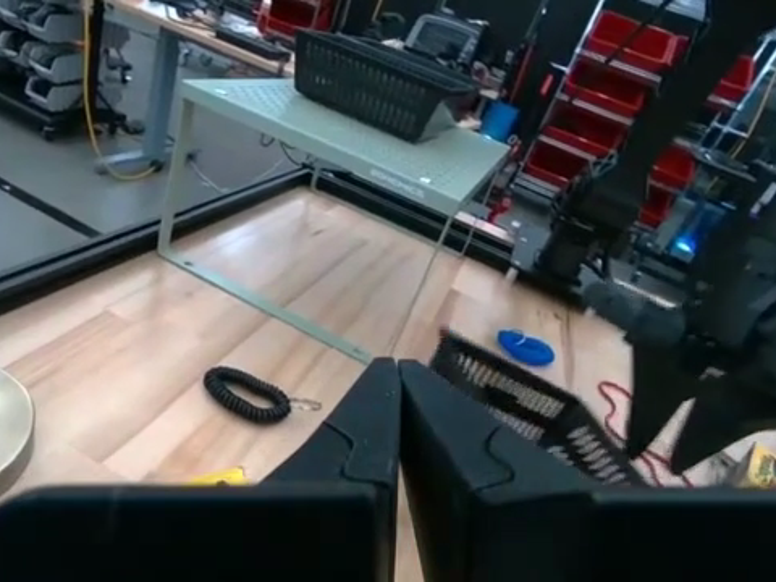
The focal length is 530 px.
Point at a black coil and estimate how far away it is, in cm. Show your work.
Position in the image: (222, 377)
Opposite edges: (203, 377), (287, 414)
Size in pixels = √((287 - 203)² + (414 - 377)²) = 92 px
True size ≈ 6.1 cm
Distance from the camera = focal length · true size / size in pixels = 530 · 6.1 / 92 = 35.1 cm
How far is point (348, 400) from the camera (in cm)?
8.5
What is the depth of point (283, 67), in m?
1.977
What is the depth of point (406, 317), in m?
0.504
